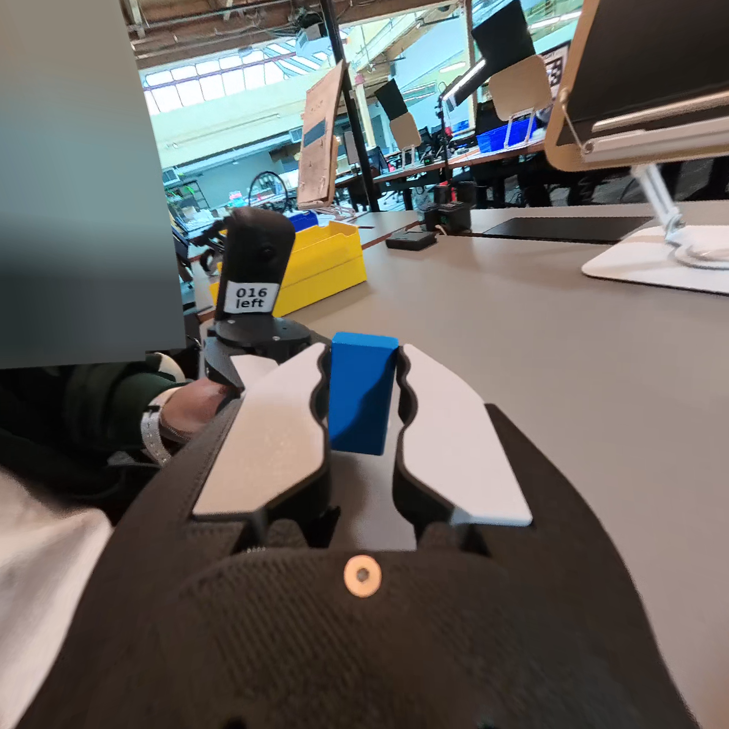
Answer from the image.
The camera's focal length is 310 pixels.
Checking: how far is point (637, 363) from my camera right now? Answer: 252 mm from the camera.
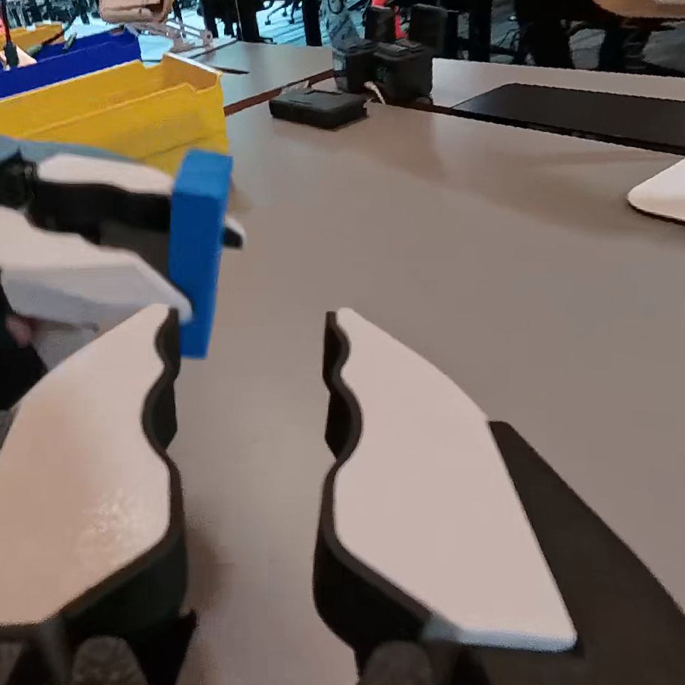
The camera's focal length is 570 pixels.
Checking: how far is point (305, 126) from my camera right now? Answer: 701 mm from the camera.
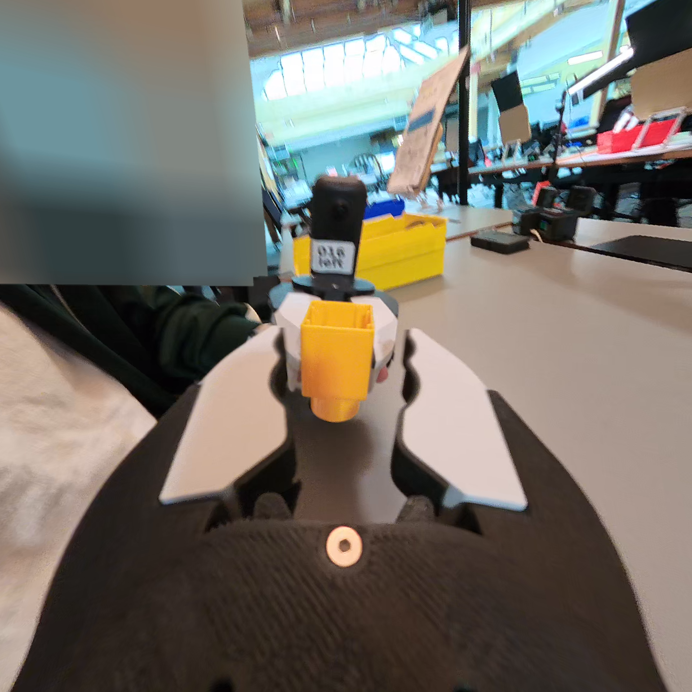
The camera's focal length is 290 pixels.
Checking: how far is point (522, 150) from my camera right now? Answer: 2712 mm from the camera.
